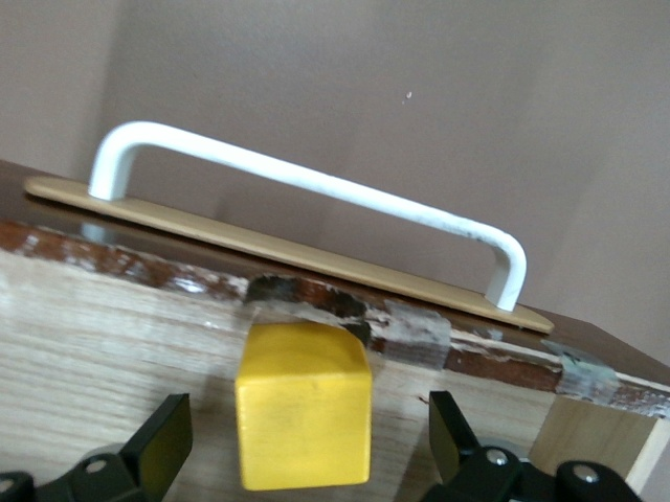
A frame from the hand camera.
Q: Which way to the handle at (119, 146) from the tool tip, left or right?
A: I'd say left.
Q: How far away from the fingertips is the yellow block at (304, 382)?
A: Distance is 0.024 meters.
